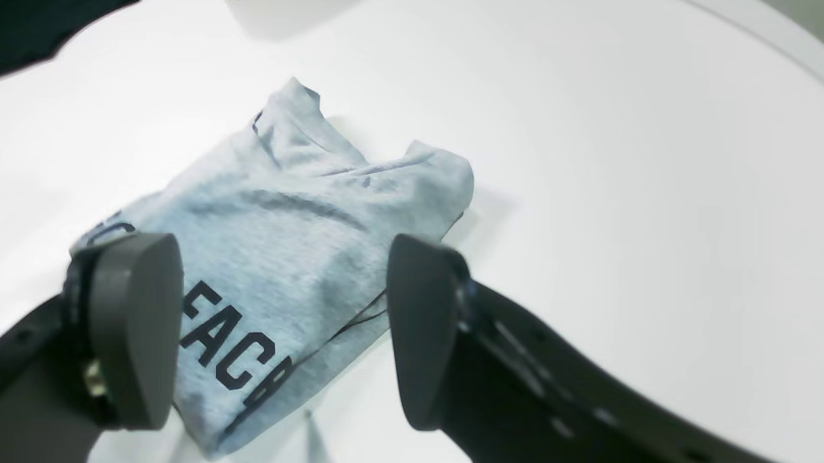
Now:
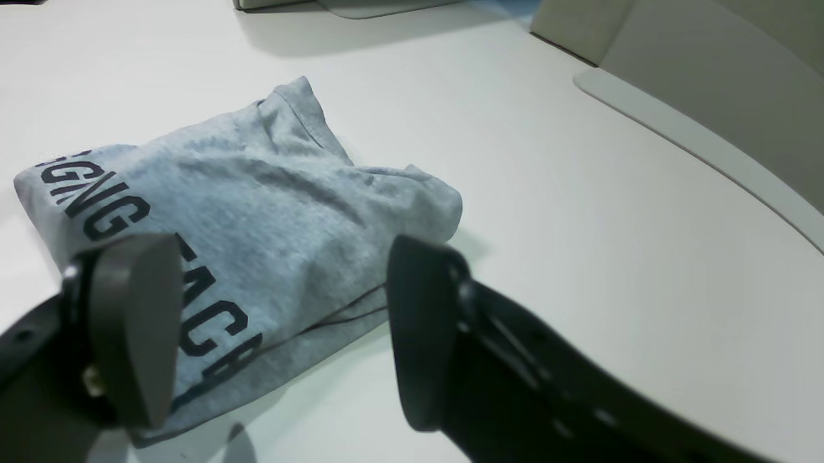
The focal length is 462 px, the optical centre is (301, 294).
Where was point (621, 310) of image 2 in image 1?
[665, 248]
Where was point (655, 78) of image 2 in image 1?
out of view
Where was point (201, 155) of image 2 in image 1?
[209, 197]
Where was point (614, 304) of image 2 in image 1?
[656, 242]
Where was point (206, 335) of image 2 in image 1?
[241, 368]
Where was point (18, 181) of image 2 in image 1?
[69, 250]
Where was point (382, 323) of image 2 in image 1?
hidden
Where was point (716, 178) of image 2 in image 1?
[790, 53]
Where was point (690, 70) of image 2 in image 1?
out of view
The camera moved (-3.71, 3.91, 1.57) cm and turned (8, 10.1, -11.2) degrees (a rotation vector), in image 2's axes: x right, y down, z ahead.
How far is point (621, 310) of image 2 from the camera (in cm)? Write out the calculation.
Same point in image 1: (665, 248)
Lens distortion: small
With the camera's turn undone = (665, 248) rotated by (-8, -10.1, 11.2) degrees = (546, 371)
Shift in x = 546 - 621 = -75 px
Pixels from centre = 546 - 301 = 245 px
Depth = (focal length * move right - pixels from centre * move ahead) / shift = (462 * (-3.71) - 245 * 1.57) / (-75) = (-1714.02 - 384.65) / (-75) = -2098.67 / (-75) = 28.0 cm
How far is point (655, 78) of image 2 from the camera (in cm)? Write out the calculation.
Same point in image 1: out of view, so can't triangulate
Depth by eye ≈ 44.0 cm
